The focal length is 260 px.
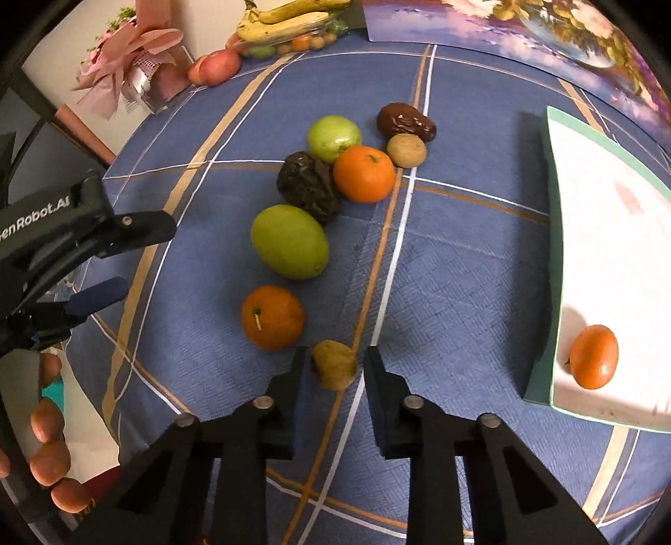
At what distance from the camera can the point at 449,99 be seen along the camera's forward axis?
17.4 centimetres

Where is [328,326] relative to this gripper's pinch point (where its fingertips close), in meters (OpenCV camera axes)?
(-0.004, -0.014, 0.017)

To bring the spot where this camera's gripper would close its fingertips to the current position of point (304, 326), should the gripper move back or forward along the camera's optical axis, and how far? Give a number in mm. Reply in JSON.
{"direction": "forward", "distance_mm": 20}

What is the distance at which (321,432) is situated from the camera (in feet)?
0.421

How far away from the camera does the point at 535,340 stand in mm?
112

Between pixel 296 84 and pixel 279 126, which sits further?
pixel 296 84

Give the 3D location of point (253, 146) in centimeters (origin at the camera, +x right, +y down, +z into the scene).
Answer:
(-7.8, -13.8, 21.4)

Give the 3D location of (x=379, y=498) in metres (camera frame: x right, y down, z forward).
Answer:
(0.025, 0.119, 0.107)

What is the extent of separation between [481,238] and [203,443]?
0.556 feet

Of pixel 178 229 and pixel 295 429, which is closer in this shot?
pixel 295 429

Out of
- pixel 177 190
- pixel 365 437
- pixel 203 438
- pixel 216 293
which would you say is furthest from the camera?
pixel 177 190

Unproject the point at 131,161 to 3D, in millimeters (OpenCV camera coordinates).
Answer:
(-375, -235, 323)

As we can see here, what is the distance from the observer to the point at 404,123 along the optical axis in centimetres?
14.9

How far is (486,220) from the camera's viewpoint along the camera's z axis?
13.9 cm

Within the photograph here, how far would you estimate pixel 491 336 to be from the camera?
4.75 inches

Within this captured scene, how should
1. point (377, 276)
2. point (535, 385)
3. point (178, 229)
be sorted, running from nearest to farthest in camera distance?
1. point (535, 385)
2. point (377, 276)
3. point (178, 229)

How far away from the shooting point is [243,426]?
0.211ft

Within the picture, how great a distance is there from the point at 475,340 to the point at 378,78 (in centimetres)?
26.8

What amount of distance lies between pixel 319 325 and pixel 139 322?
0.595 ft

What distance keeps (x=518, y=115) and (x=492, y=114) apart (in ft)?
0.096

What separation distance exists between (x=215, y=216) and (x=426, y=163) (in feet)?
0.570

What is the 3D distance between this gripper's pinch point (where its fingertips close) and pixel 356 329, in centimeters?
2.2

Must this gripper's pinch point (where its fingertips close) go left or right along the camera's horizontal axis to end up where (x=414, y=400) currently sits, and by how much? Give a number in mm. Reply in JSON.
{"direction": "right", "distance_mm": 26}

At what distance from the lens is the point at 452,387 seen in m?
0.119

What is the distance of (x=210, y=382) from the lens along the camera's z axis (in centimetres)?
15.4

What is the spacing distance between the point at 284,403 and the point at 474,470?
0.066 metres

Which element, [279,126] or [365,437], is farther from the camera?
[279,126]
